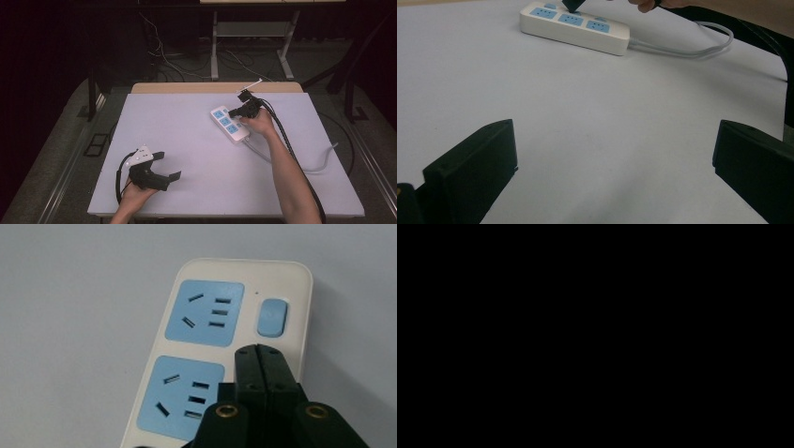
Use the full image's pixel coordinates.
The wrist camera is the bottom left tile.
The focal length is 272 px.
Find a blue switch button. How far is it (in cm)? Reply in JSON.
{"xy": [273, 315], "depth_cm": 12.1}
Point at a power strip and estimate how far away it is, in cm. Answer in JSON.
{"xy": [214, 352], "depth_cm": 11.9}
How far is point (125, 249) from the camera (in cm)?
19.8
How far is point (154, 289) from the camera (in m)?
0.177
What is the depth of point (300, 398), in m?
0.082
